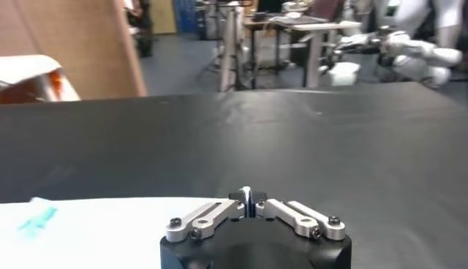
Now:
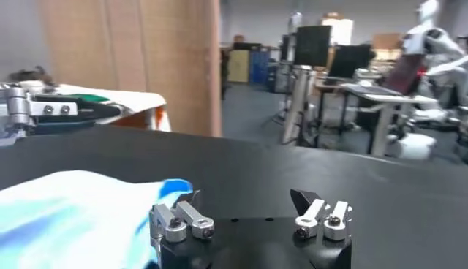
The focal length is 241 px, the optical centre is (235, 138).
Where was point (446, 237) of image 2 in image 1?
[392, 172]
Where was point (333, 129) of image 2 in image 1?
[269, 70]
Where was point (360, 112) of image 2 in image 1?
[293, 48]
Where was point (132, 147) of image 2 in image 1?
out of view
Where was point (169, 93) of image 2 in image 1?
[70, 53]
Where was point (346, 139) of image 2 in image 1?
[283, 78]
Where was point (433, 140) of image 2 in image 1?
[357, 66]
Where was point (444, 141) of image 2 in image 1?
[366, 65]
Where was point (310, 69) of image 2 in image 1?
[236, 4]
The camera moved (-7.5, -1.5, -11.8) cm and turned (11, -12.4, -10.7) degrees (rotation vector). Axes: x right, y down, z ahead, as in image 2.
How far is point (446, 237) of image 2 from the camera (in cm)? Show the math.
Match in image 1: (392, 172)
Lens distortion: small
Corrected for the turn = (392, 172) rotated by (-11, 12.4, 10.7) degrees = (478, 276)
Parallax in y = 276 - 237 = 39 px
Pixels from centre = 276 - 138 = 138 px
Depth = (focal length * move down - pixels from centre * move ahead) / parallax = (241 * (-1.5) - 138 * (-11.8)) / 39 = (-361.5 - (-1628.4)) / 39 = 1266.9 / 39 = 32.5 cm
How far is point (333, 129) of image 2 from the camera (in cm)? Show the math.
Match in image 1: (269, 70)
Lens distortion: small
Corrected for the turn = (269, 70) rotated by (-11, 12.4, 10.7) degrees = (331, 128)
Parallax in x = 331 - 333 = -2 px, too small to triangulate
Depth ~ 339.7 cm
